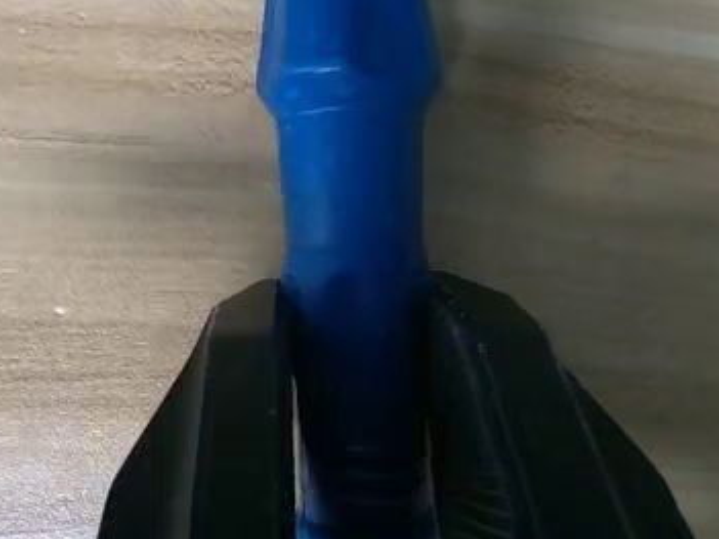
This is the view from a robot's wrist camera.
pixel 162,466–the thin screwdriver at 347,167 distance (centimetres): 4
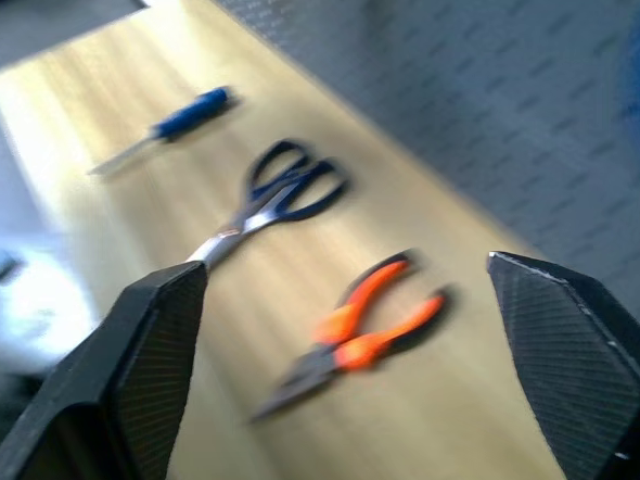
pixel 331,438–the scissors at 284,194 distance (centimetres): 19
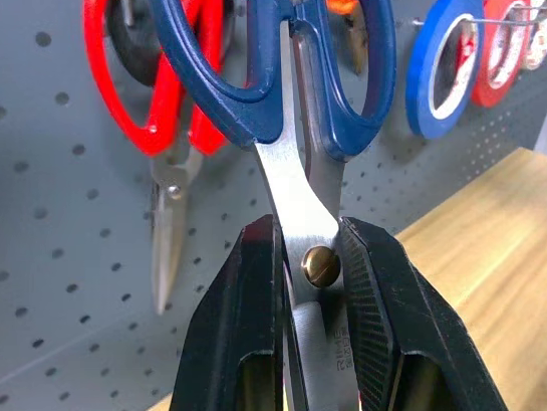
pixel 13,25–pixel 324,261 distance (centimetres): 16
